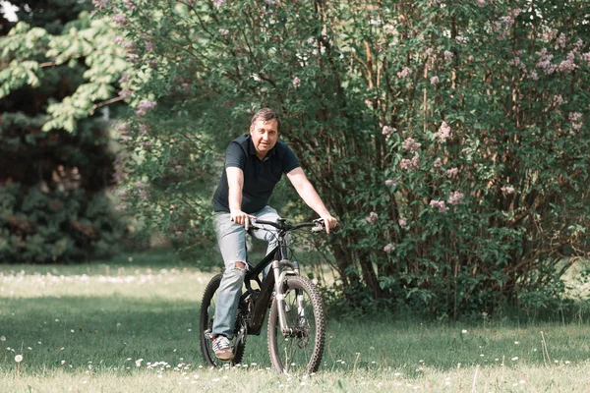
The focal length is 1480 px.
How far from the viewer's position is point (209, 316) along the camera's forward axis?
1037 cm

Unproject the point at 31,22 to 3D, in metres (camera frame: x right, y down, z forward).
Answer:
(-5.62, -3.73, 31.66)

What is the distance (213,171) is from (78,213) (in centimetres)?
1803

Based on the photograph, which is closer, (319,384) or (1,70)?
(319,384)

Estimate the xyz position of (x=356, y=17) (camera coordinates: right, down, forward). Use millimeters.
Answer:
(547, -1598, 13207)

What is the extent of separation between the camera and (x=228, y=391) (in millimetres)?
7987

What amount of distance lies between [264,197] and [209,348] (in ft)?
4.20

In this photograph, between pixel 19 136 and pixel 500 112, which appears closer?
pixel 500 112

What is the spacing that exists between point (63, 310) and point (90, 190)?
1638cm

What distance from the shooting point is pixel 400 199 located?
1377cm

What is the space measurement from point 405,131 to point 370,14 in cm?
109

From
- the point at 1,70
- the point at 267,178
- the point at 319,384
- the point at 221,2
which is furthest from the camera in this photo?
the point at 1,70

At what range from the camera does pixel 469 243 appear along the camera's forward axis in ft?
43.9

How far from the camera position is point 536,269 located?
45.7 feet

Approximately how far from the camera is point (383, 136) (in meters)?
13.8

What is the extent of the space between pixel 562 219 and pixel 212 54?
11.9 ft

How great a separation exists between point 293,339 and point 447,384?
3.95 feet

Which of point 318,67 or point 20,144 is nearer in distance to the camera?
point 318,67

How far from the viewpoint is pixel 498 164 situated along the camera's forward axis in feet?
42.7

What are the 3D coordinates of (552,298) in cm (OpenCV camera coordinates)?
(233, 92, 1343)

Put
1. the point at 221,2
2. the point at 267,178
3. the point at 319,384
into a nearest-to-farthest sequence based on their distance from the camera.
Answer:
the point at 319,384 → the point at 267,178 → the point at 221,2

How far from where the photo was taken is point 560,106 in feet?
42.1

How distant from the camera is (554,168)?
42.7ft
